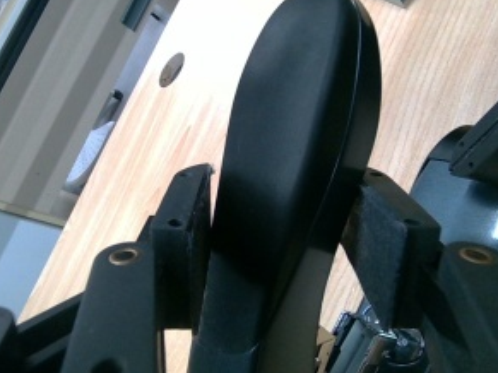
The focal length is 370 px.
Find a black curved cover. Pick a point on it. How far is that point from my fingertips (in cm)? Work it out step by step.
Where the fingertips would meet: pixel (270, 197), depth: about 11.4 cm
Black curved cover: pixel (305, 117), depth: about 7.2 cm
Ahead = object depth - fingertip depth = 7.2 - 11.4 = -4.2 cm
Right of the fingertips: about 0.3 cm
Down from the fingertips: about -1.8 cm
Distance = sqrt(ahead^2 + right^2 + down^2) = sqrt((-4.2)^2 + 0.3^2 + (-1.8)^2) = 4.6 cm
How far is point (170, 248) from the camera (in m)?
0.073
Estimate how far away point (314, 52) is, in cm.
7.3
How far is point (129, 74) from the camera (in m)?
2.131
